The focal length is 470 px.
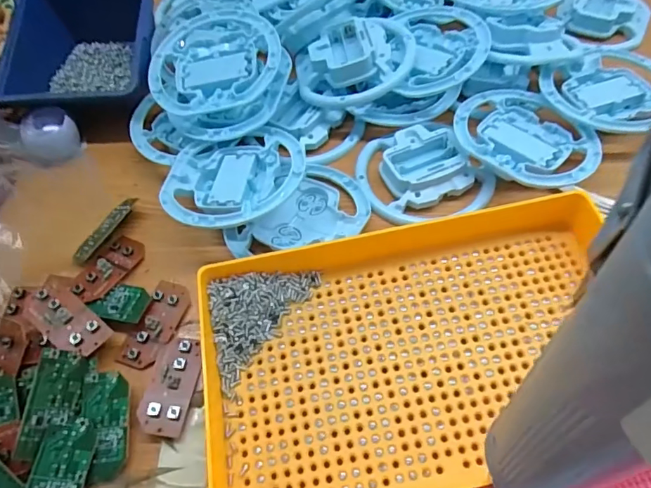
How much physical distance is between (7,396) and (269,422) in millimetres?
160

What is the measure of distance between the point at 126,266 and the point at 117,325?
0.04 meters

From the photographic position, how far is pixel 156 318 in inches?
12.29

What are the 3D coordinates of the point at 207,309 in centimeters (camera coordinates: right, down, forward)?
(-6.9, 3.9, 27.6)

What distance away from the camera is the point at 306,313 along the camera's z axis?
295mm

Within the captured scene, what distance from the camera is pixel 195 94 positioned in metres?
0.37

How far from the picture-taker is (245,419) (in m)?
0.26

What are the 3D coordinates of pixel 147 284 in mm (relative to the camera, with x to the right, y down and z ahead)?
(-125, 28, 329)

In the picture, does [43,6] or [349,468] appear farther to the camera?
[43,6]

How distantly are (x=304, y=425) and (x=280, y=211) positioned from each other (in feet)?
0.50

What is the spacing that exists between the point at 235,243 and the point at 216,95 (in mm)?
125

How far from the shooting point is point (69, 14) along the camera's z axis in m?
0.46

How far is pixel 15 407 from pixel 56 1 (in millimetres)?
370

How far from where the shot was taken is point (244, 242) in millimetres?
336

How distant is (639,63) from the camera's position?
0.40 metres

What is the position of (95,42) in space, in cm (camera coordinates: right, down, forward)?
(-23.0, -20.0, 47.7)

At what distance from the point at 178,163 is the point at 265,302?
140 mm

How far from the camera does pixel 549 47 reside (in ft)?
1.27

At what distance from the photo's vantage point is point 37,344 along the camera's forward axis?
0.966 feet

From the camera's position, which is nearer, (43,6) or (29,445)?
(29,445)

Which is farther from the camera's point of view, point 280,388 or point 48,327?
point 48,327

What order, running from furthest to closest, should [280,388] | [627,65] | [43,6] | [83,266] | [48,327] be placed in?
[43,6] > [627,65] > [83,266] > [48,327] > [280,388]

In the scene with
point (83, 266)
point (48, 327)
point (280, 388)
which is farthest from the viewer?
point (83, 266)
